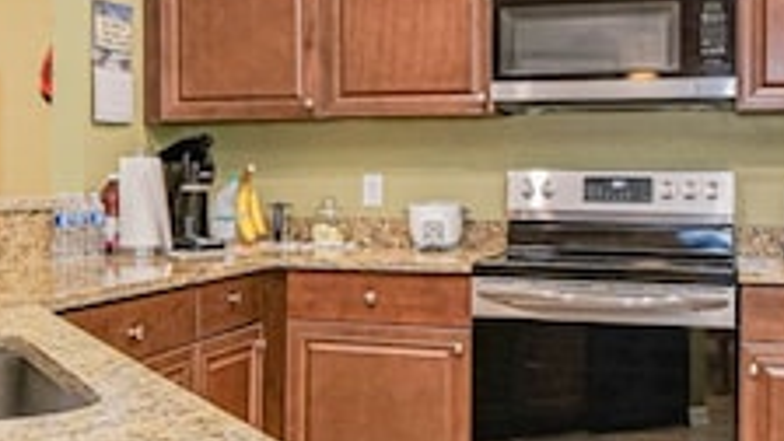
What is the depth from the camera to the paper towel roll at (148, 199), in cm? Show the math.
Edge pixels: (137, 155), (147, 254)
True size across the view ≈ 31.4 cm
Apparent size = √((147 − 137)² + (254 − 155)²) = 100 px
Focal length ≈ 1130 px
Depth = focal length × true size / apparent size = 1130 × 31.4 / 100 = 354.8 cm
